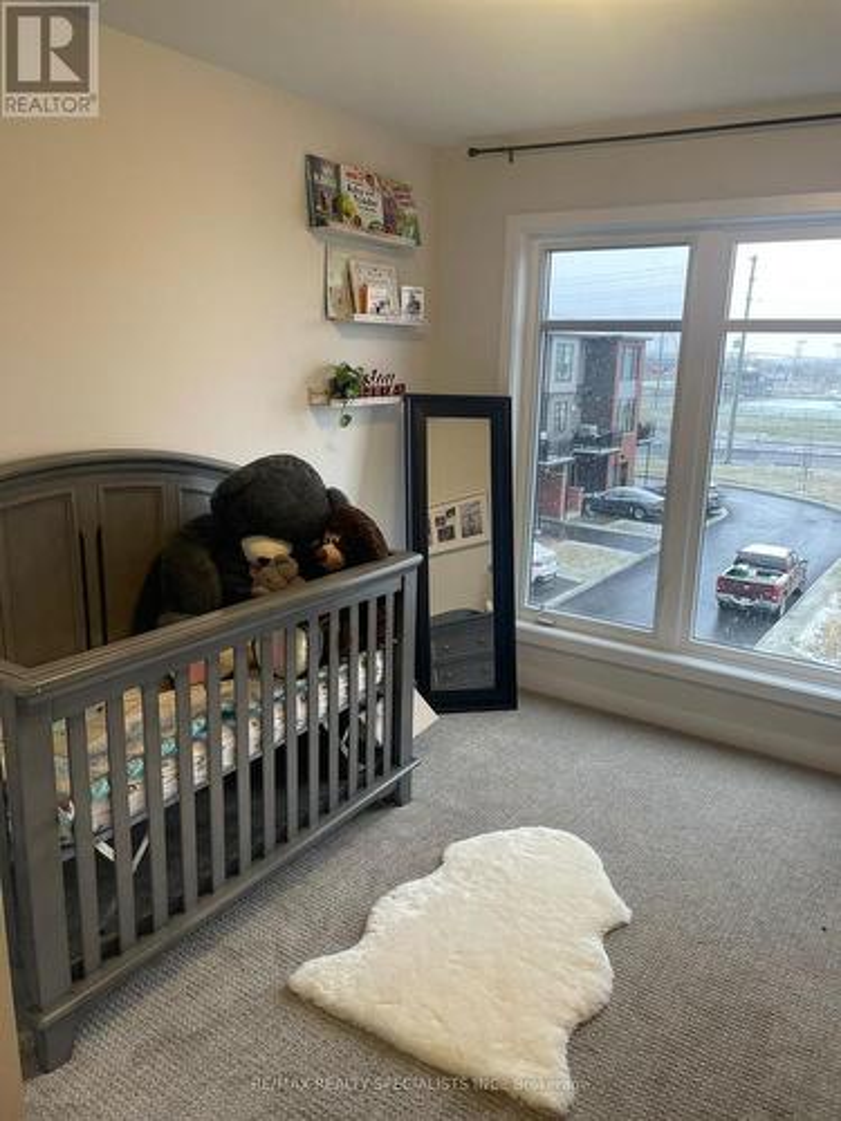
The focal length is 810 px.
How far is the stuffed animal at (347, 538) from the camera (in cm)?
245.5
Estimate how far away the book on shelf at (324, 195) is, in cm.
279.3
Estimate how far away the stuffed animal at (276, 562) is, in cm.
240.6
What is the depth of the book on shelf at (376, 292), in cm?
309.2
